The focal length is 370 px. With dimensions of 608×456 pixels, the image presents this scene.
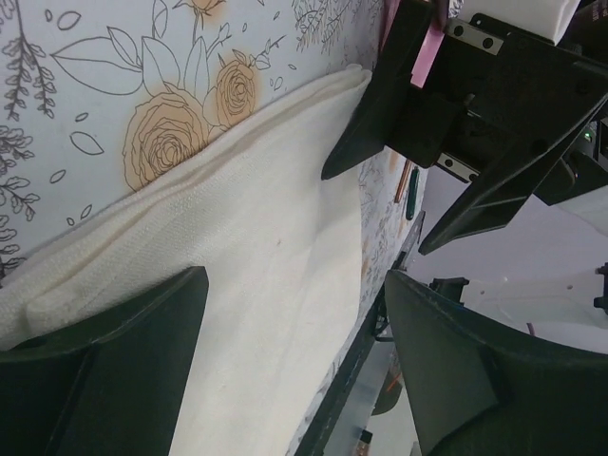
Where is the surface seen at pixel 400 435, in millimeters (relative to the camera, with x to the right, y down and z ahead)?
(657, 1291, 2336)

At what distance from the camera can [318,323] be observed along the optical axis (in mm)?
303

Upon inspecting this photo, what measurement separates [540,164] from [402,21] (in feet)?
0.392

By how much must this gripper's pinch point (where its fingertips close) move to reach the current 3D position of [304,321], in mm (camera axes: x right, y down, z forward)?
(7, 49, 128)

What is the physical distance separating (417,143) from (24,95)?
0.243 meters

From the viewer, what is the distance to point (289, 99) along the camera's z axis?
184mm

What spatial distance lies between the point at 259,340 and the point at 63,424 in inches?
6.27

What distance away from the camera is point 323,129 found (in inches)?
8.59

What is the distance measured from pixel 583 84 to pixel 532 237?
0.719 m

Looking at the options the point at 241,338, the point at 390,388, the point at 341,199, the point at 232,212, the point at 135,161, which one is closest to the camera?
the point at 135,161

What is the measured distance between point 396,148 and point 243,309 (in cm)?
17.2

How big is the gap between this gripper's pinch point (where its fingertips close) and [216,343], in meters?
0.058

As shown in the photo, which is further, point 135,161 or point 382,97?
point 382,97

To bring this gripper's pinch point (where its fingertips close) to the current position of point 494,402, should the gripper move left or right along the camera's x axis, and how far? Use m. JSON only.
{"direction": "right", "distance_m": 0.038}

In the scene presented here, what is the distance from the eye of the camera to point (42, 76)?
0.084m

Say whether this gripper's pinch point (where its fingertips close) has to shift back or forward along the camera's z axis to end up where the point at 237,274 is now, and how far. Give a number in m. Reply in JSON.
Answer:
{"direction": "forward", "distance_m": 0.029}

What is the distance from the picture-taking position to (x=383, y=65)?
235mm

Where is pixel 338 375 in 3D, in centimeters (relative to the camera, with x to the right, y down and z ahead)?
(5.3, 18.3, 47.1)

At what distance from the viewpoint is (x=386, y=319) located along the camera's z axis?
632 millimetres

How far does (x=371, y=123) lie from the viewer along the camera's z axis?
246 mm

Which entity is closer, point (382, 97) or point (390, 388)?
point (382, 97)

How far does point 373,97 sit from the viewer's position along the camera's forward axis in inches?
9.24

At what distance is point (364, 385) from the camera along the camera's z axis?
0.726 m

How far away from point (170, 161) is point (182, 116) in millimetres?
16

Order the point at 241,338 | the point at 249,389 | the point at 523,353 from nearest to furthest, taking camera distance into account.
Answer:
the point at 523,353 < the point at 241,338 < the point at 249,389

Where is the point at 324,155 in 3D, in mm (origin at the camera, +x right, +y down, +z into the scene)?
(17, -48, 233)

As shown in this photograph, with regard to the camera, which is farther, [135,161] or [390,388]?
[390,388]
